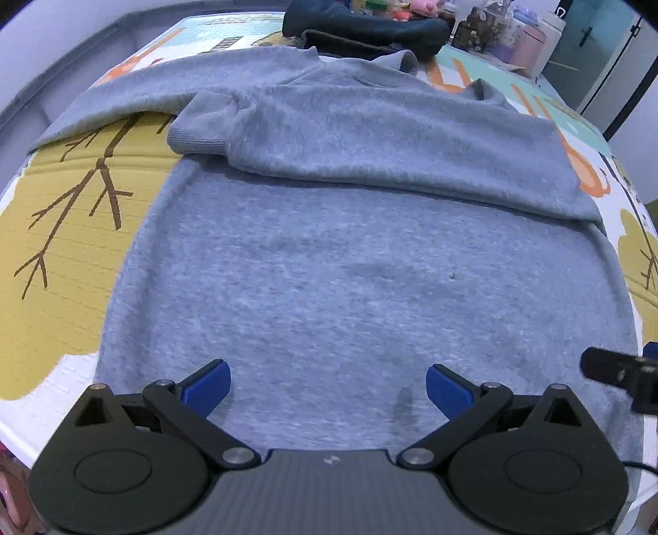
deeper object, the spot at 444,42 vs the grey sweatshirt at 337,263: spot at 444,42
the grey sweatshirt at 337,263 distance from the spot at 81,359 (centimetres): 19.9
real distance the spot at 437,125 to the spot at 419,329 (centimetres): 22.0
